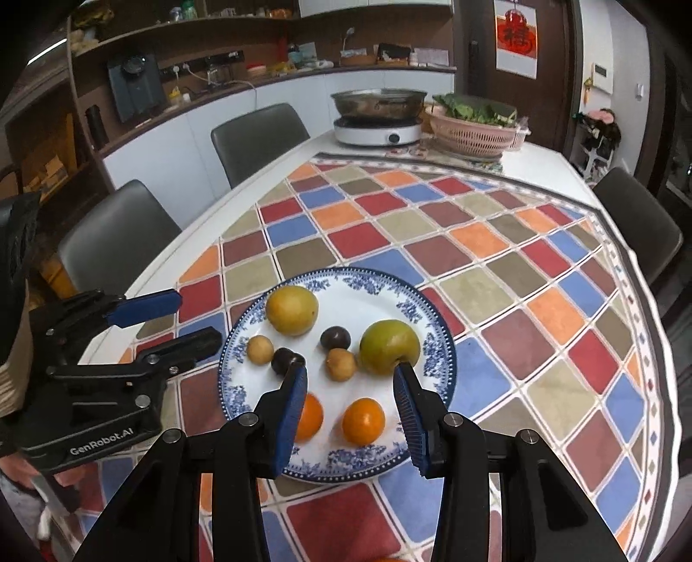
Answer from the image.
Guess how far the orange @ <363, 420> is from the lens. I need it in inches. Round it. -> 7 inches
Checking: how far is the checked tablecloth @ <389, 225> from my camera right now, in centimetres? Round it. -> 37 centimetres
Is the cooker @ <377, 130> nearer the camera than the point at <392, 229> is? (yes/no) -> no
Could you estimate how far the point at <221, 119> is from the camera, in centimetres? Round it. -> 87 centimetres
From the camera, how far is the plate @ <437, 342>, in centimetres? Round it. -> 23 centimetres
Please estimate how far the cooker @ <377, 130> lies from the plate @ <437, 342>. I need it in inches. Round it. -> 22 inches
